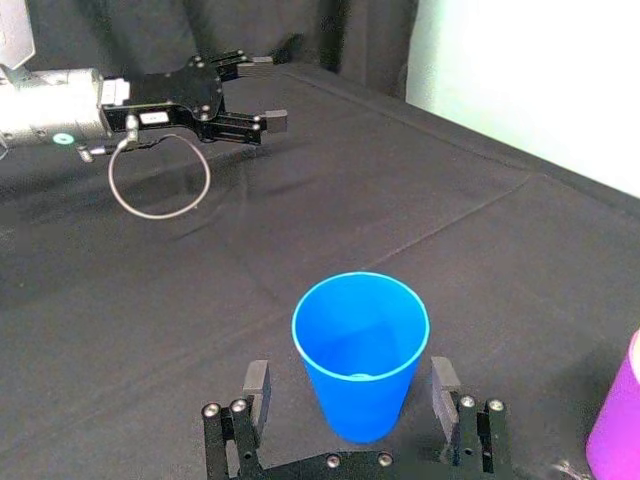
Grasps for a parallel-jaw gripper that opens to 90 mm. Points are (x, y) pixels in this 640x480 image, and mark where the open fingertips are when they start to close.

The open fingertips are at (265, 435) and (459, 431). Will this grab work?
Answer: No

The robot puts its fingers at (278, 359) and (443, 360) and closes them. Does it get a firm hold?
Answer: Yes

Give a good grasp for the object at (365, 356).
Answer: [[277, 355], [444, 355]]

